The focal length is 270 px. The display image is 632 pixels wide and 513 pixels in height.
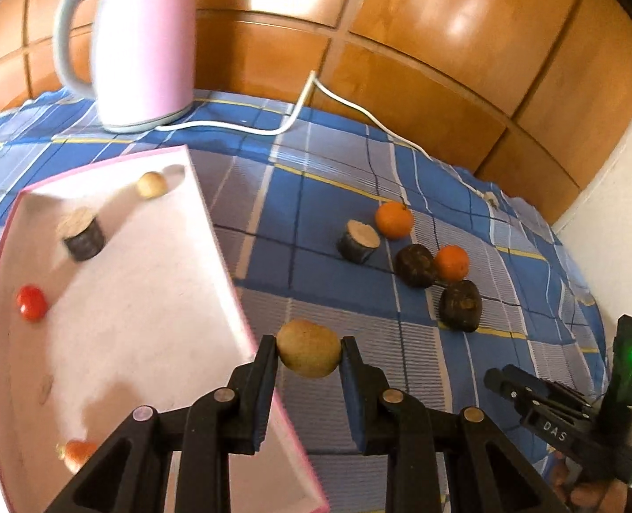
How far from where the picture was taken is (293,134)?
0.341 metres

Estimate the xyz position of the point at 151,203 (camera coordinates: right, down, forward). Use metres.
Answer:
(-0.139, -0.047, 0.198)

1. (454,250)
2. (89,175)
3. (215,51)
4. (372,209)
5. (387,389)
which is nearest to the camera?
(387,389)

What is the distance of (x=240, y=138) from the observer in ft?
0.964

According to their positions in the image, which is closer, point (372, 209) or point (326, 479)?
point (326, 479)

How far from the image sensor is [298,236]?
0.230 meters

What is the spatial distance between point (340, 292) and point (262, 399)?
0.453ft

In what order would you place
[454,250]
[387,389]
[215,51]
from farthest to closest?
[215,51], [454,250], [387,389]

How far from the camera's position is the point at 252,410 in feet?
0.218

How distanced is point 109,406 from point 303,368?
11.7 centimetres

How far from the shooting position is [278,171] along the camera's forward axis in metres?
0.277

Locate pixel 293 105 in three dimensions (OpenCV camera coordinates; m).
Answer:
(-0.035, -0.248, 0.396)

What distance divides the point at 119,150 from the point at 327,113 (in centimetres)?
31.9

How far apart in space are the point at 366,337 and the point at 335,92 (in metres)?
0.409

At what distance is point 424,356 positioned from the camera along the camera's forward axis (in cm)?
19.5

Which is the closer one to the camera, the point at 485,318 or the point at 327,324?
the point at 327,324

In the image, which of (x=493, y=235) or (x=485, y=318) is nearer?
(x=485, y=318)

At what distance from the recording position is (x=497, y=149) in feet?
1.490

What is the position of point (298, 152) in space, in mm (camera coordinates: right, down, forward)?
(-20, -125, 310)

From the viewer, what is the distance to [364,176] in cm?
32.5

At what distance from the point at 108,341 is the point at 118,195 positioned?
13.7 centimetres

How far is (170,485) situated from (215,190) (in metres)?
0.231

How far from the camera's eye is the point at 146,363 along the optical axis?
0.126 metres
